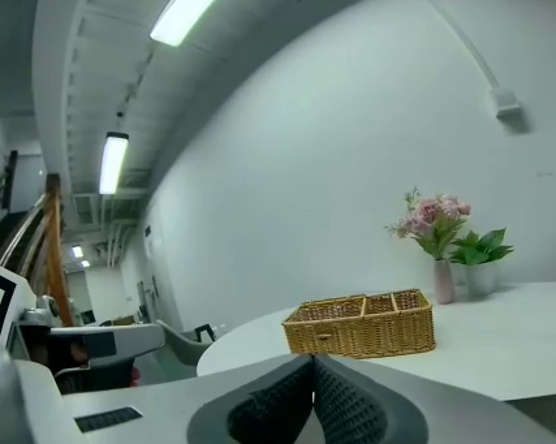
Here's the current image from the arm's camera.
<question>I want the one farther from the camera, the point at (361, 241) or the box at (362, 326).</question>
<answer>The point at (361, 241)</answer>
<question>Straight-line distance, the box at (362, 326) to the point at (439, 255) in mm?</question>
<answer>345 millimetres</answer>
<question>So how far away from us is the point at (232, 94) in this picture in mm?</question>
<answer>1425 millimetres</answer>
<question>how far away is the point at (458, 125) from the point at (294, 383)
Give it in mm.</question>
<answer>888 millimetres</answer>
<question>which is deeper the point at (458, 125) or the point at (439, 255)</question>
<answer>The point at (458, 125)</answer>
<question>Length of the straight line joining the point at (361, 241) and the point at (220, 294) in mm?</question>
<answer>1228 millimetres</answer>
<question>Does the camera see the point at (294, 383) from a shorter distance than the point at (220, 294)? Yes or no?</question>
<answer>Yes</answer>
